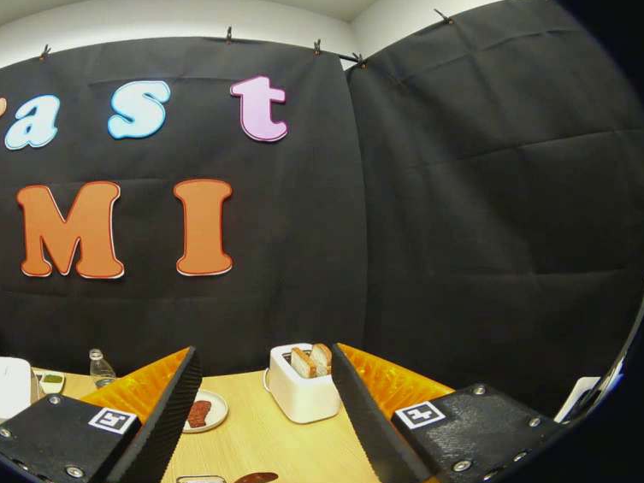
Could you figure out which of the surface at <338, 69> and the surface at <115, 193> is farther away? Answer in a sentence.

Given the surface at <338, 69> and the surface at <115, 193>, the farther one from the lens is the surface at <338, 69>.

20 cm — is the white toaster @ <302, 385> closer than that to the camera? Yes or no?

No.

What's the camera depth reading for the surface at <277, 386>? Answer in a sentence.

The estimated depth of the surface at <277, 386> from the camera is 56.4 cm.

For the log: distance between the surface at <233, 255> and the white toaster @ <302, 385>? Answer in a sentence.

The real-world distance between the surface at <233, 255> and the white toaster @ <302, 385> is approximately 44.7 cm.

